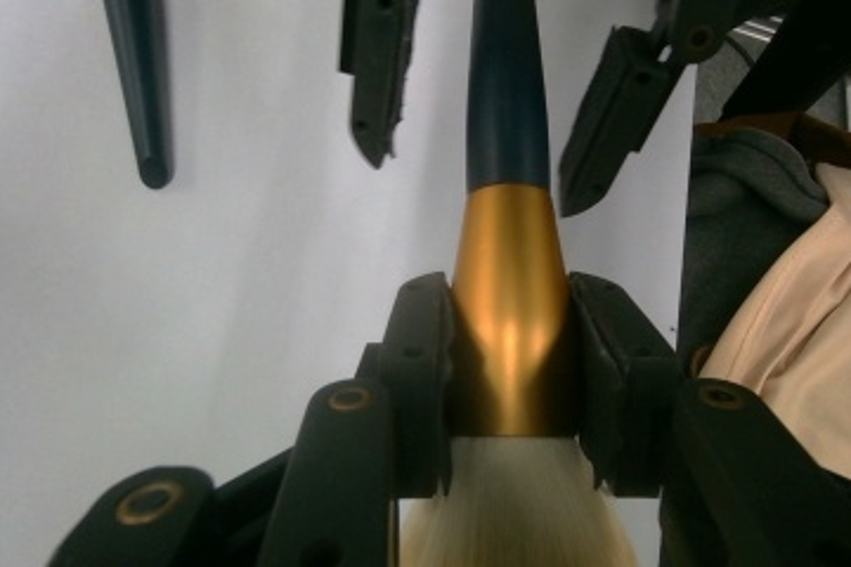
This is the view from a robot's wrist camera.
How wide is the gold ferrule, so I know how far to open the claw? 1.7 centimetres
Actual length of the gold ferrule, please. 3.8 centimetres
